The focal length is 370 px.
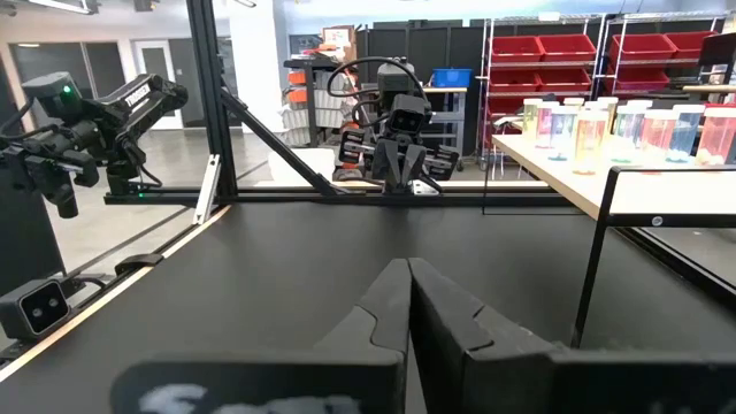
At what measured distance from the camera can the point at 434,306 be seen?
7.5 cm

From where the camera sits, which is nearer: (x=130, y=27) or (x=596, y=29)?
(x=596, y=29)

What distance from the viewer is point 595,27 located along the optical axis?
390.9cm

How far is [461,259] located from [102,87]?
5.26 metres

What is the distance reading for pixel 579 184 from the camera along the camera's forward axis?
0.34m

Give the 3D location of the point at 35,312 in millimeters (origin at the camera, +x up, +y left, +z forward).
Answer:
(-104, 336, 370)

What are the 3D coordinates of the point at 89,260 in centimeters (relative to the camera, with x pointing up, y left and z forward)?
(-32.3, 174.8, 230.0)

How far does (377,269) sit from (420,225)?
175 millimetres

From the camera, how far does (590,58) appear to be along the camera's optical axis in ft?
12.52

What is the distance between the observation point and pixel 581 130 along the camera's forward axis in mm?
369

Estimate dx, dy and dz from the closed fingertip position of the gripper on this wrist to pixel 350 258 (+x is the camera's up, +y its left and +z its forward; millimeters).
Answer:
(-52, 38, 427)

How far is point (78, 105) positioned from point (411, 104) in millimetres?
608

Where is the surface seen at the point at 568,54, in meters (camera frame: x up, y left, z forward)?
(1.598, -2.065, 3.829)

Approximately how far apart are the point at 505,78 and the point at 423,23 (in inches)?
44.34

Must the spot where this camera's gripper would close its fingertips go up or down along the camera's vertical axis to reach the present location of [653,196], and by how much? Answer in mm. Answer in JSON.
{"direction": "up", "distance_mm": 28}

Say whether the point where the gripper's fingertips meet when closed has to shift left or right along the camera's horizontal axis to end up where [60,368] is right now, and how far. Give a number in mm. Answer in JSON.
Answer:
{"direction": "left", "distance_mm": 295}

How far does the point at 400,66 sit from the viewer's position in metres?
0.58

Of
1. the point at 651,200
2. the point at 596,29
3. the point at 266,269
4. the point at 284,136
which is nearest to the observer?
the point at 651,200

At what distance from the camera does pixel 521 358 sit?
0.138 feet

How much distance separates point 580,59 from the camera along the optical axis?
384.4 centimetres

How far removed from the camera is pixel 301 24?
4.78m

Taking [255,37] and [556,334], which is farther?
[255,37]

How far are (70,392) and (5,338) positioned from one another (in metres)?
0.14

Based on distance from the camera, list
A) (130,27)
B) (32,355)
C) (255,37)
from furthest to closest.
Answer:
(255,37) → (130,27) → (32,355)

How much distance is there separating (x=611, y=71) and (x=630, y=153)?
4356 mm

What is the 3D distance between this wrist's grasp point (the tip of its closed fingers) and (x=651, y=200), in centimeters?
25.3
